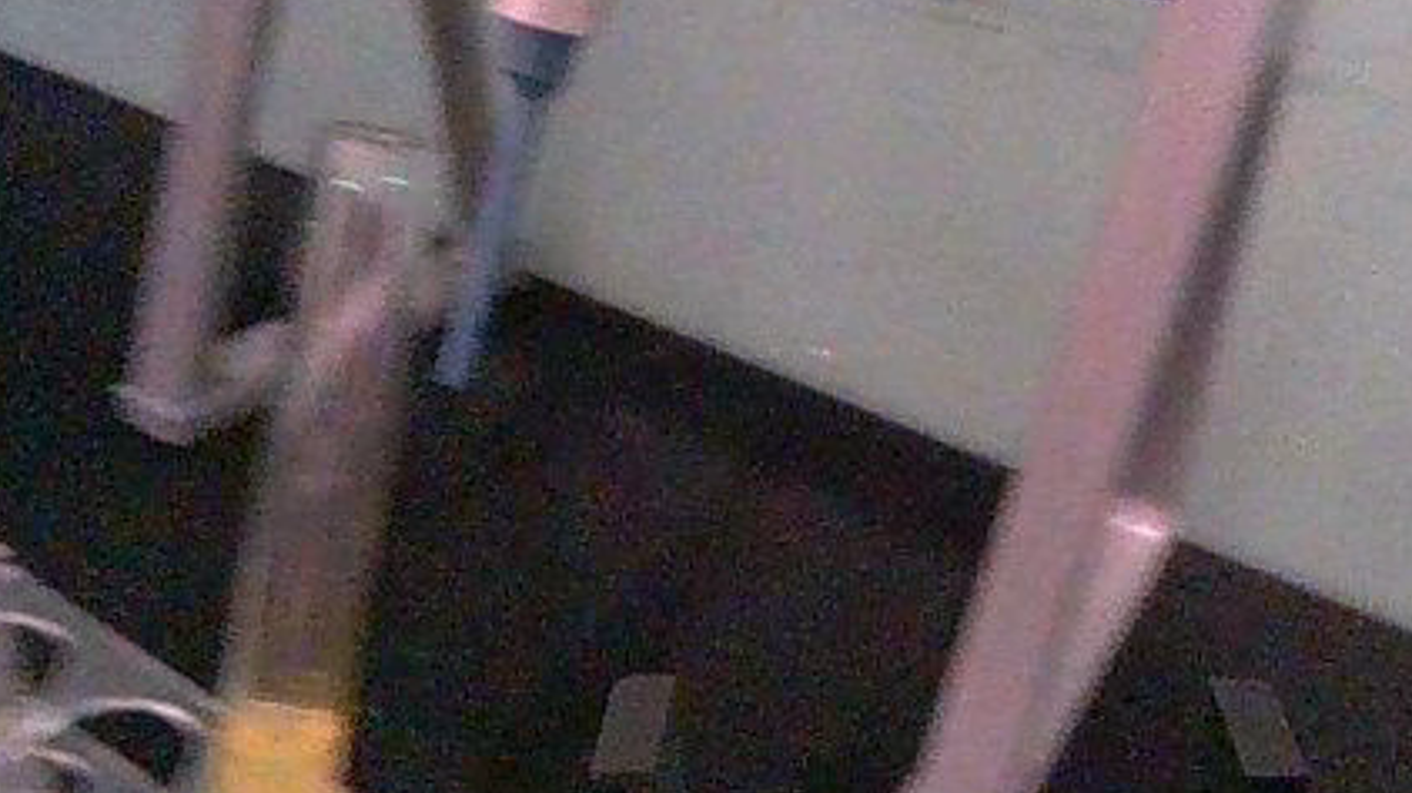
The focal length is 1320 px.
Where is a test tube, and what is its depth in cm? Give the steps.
Pixel: (322, 500)
Endpoints: (235, 605), (360, 627)
Size in the image = sqrt((360 - 235)**2 + (627 - 605)**2) = 127 px
Actual size ~ 1.9 cm
Distance = focal length * actual size / size in the image = 1320 * 1.9 / 127 = 19.7 cm
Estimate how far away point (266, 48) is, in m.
0.39
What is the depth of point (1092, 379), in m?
0.29
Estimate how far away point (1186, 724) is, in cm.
37.6
